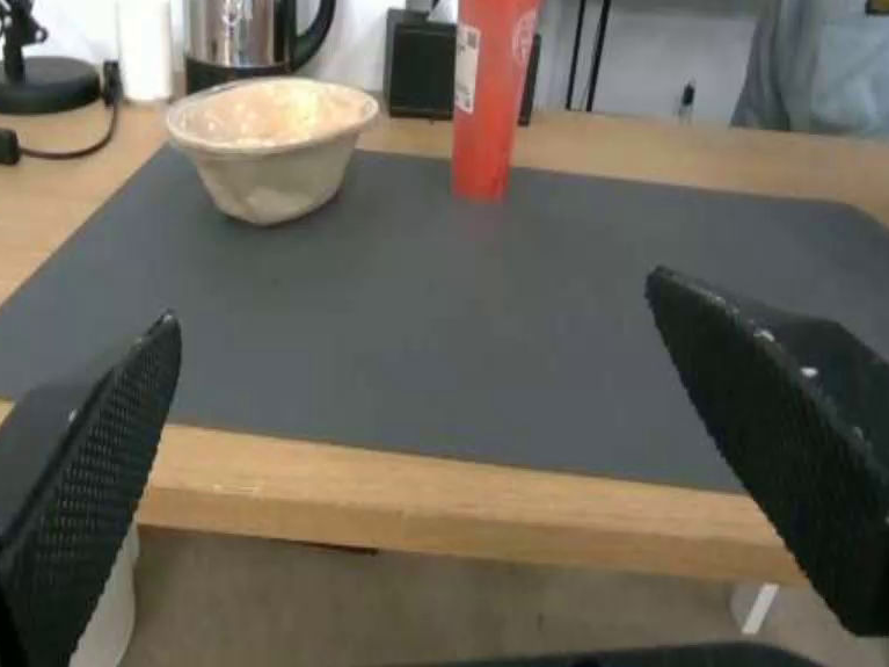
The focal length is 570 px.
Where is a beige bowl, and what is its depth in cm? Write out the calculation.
Pixel: (269, 144)
Opposite edges: (196, 167), (367, 124)
Apparent size = √((367 − 196)² + (167 − 124)²) = 176 px
Physical size ≈ 14.4 cm
Distance from the camera = focal length × physical size ÷ apparent size = 570 × 14.4 ÷ 176 = 46.6 cm
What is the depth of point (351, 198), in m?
0.552
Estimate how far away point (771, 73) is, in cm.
116.8
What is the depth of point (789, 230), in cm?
56.9
